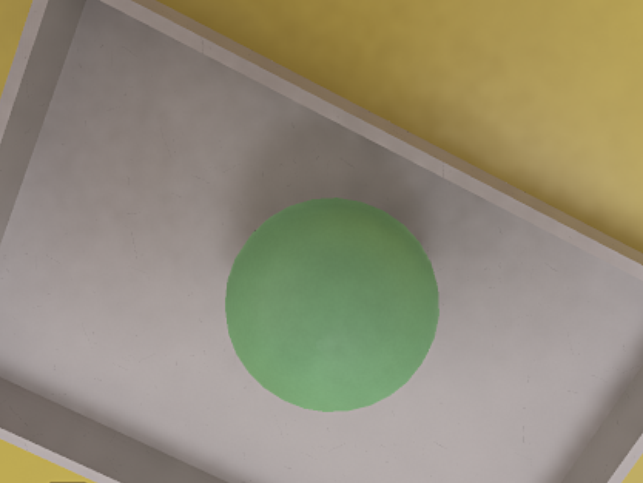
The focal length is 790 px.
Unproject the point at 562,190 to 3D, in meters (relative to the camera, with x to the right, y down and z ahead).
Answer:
(0.061, -0.013, 0.200)

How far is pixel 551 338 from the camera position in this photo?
20.7cm

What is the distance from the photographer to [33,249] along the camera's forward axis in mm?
215

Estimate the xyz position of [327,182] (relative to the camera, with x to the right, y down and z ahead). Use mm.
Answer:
(2, -15, 203)

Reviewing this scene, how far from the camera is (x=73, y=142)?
0.207 m

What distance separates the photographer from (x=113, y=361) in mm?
221

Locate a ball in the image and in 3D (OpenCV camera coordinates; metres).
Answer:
[332, 304], at (0.002, 0.013, 0.159)

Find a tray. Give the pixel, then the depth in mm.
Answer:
(158,383), 222 mm

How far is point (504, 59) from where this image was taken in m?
0.194

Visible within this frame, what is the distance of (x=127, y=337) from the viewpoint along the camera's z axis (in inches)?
8.62

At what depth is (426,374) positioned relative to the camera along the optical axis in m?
0.213

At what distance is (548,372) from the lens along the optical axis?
20.9 centimetres
